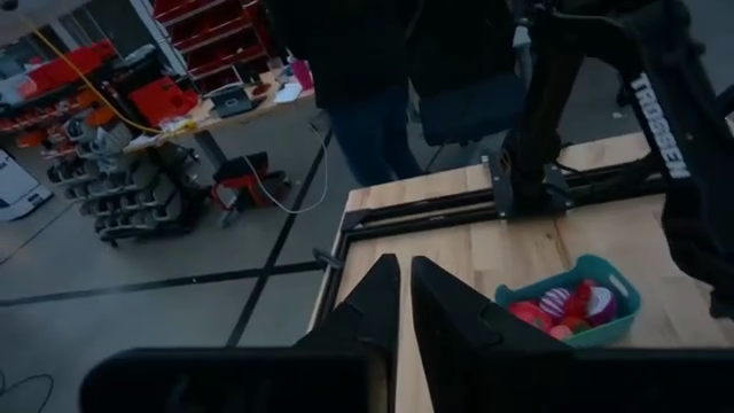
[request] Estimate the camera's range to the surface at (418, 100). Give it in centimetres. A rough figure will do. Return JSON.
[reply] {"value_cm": 213}
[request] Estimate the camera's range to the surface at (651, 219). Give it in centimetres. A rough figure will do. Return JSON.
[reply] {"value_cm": 57}
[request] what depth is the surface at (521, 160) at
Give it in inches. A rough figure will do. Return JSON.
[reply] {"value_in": 23}
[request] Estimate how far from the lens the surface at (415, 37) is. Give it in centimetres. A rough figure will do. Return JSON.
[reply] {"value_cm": 192}
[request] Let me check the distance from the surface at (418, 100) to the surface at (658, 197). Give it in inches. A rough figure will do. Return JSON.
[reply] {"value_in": 65}
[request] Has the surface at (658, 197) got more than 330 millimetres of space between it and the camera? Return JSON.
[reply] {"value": true}
